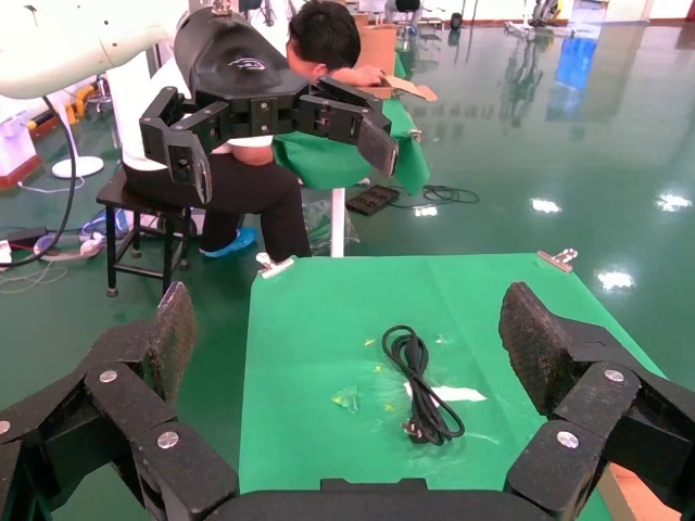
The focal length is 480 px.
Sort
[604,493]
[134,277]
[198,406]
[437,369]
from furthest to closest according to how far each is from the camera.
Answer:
[134,277] > [198,406] > [437,369] > [604,493]

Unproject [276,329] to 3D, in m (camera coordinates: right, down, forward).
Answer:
(-0.113, 0.109, 0.738)

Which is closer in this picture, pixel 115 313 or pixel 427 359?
pixel 427 359

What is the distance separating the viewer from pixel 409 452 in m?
0.57

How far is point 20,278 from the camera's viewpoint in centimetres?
184.4

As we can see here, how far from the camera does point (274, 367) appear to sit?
2.206 ft

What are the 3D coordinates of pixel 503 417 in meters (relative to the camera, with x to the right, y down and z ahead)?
(0.198, 0.201, 0.616)

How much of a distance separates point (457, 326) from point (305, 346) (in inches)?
9.53

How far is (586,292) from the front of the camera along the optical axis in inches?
33.21

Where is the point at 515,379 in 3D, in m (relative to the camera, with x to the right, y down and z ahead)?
(0.231, 0.165, 0.669)

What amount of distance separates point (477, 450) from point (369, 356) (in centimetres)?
19.4

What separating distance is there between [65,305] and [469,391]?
1.64m

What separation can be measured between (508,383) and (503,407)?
0.05m

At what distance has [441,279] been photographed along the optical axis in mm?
860

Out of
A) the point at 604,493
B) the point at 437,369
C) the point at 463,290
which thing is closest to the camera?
the point at 604,493

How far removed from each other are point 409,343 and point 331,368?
0.12 m

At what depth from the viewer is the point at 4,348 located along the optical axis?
60.10 inches

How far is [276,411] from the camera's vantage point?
1.996 ft

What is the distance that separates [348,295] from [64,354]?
121.6 cm

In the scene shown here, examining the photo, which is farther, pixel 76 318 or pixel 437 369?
pixel 76 318

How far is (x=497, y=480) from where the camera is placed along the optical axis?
54.4 cm

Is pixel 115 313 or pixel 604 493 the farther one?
pixel 115 313

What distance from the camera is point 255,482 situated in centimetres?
52.6
